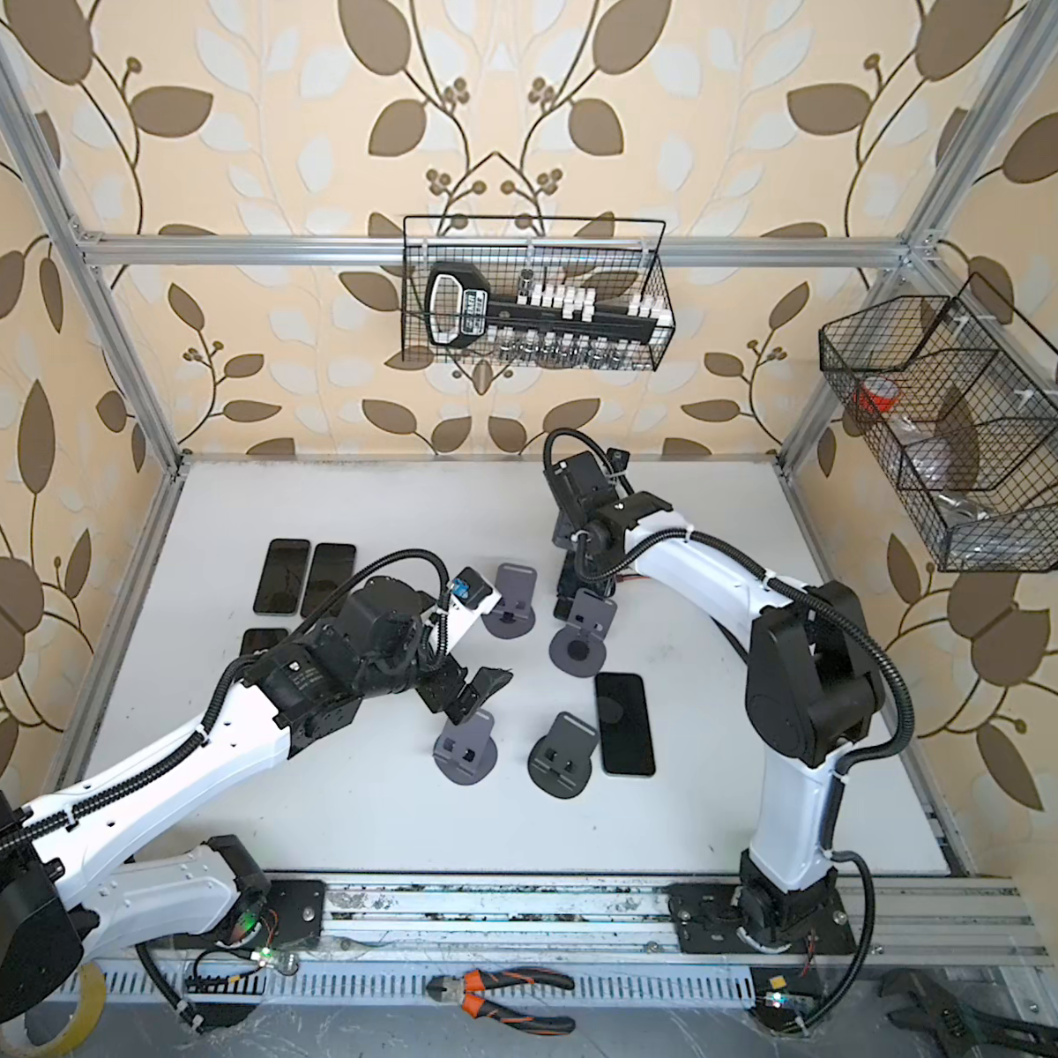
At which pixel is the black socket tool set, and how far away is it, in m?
(462, 309), 0.862 m
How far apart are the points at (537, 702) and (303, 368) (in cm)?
66.8
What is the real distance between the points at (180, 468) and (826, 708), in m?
1.124
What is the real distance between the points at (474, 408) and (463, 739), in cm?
60.1
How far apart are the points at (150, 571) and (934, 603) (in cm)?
119.8
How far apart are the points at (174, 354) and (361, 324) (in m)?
0.332
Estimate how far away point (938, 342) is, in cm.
85.4
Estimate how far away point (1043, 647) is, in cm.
74.4
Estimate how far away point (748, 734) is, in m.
0.567
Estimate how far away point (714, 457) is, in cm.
126.3
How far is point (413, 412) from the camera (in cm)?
119.6
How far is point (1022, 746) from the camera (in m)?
0.774
